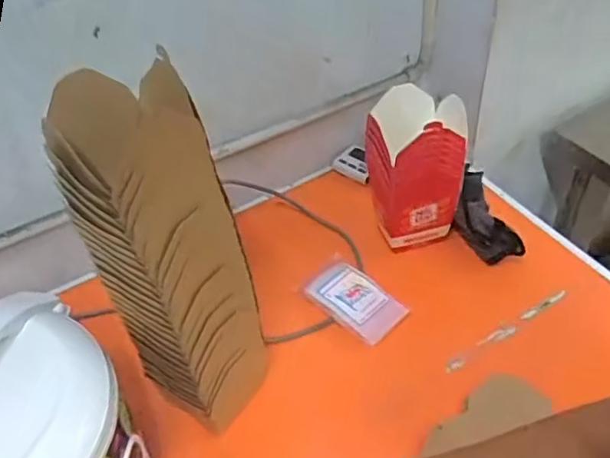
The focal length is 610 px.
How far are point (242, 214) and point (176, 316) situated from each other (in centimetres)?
38.9

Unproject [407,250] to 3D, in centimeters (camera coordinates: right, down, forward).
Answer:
(15.4, 3.3, 92.0)

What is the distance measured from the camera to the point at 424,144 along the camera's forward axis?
2.541 ft

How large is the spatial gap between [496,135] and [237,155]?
1.552 ft

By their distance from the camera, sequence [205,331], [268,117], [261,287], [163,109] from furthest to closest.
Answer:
[268,117], [261,287], [205,331], [163,109]

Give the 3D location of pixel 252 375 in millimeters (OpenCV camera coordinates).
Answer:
(-62, 175, 734)

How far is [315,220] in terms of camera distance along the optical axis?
973 mm

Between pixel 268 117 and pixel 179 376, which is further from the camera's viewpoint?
pixel 268 117

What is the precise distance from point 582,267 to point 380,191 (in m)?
0.311

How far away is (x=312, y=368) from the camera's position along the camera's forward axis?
2.735 ft

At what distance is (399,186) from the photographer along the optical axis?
83.2cm

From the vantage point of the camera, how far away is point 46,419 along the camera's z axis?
508 mm

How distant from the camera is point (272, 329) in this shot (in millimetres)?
822

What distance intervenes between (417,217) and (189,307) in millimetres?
413

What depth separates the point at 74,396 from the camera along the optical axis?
20.74 inches

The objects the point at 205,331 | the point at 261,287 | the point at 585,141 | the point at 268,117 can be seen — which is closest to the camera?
the point at 205,331

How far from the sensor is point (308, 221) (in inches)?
38.13

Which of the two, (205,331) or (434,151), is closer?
(205,331)

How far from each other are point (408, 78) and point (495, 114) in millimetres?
160

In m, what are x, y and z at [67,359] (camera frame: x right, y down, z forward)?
(-0.210, 0.115, 0.544)

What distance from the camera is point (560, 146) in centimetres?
106.8

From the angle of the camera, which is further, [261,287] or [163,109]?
[261,287]

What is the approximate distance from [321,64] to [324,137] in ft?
0.430
